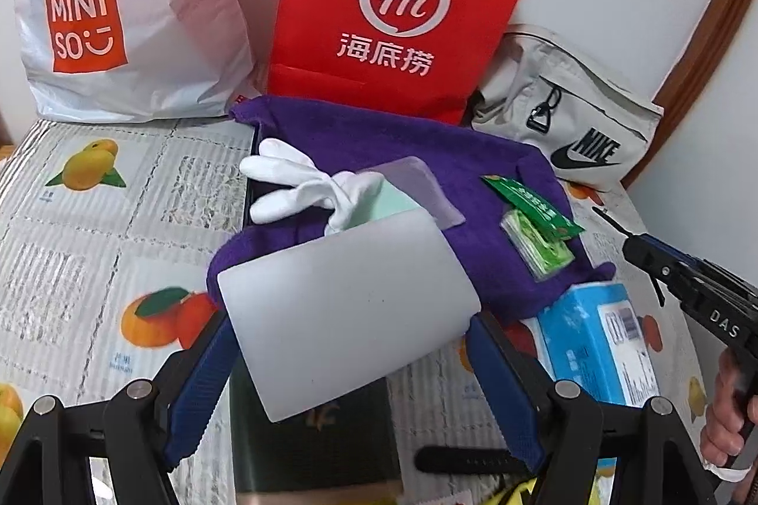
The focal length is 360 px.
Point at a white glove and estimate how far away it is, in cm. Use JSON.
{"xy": [281, 165], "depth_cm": 25.0}
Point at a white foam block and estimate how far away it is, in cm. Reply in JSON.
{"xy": [327, 315], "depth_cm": 10.8}
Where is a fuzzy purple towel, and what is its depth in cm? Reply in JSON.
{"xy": [344, 138], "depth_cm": 35.5}
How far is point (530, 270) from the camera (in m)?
0.321
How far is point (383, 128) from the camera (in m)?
0.362
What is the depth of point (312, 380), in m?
0.100
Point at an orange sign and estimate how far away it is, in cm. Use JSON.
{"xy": [83, 16], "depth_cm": 18.4}
